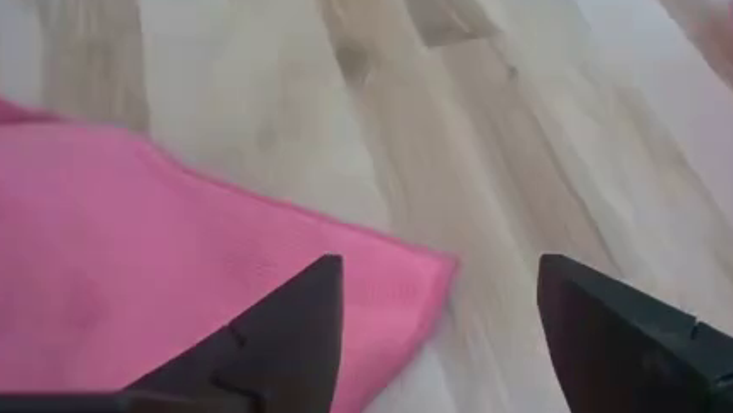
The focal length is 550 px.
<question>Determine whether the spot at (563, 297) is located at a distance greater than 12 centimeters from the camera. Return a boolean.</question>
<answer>false</answer>
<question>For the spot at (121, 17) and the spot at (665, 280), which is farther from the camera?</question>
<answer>the spot at (121, 17)</answer>
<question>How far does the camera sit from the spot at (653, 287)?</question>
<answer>roughly 20.6 centimeters</answer>
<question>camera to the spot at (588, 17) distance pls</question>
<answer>roughly 27.8 centimeters</answer>
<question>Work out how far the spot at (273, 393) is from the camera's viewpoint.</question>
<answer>roughly 6.4 centimeters</answer>
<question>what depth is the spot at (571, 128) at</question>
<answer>roughly 24.3 centimeters</answer>
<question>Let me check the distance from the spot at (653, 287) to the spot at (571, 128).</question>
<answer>roughly 7.7 centimeters</answer>
